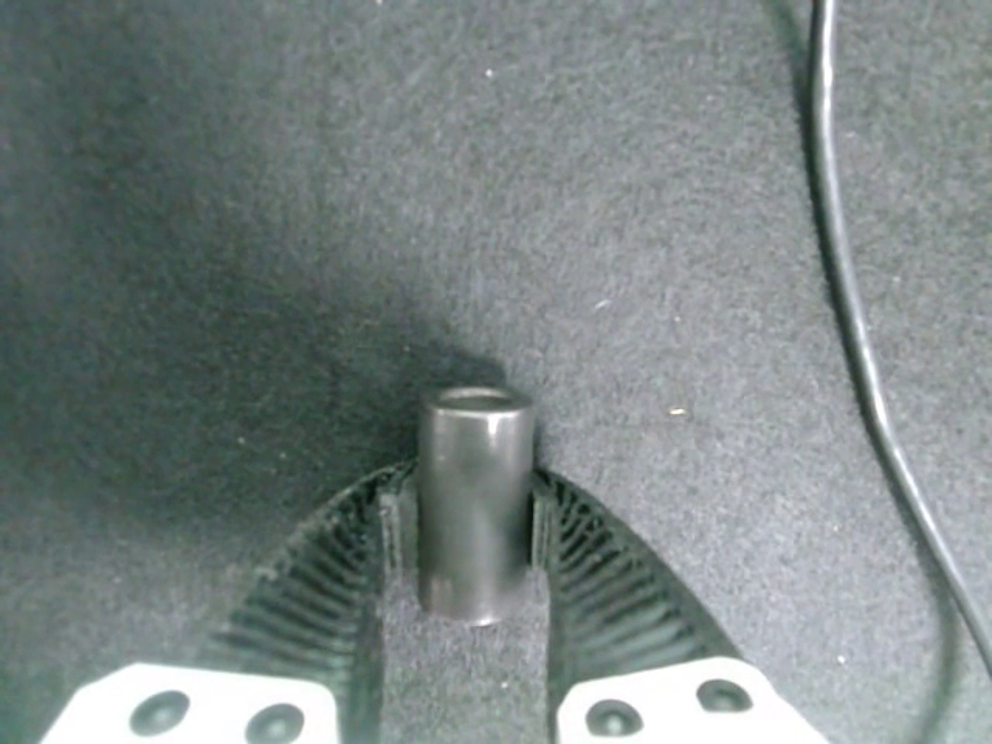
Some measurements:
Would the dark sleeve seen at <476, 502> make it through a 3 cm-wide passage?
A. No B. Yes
B.
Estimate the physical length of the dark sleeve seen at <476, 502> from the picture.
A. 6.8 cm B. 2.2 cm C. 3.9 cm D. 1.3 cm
C.
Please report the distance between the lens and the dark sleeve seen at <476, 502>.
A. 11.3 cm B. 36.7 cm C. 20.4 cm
A.
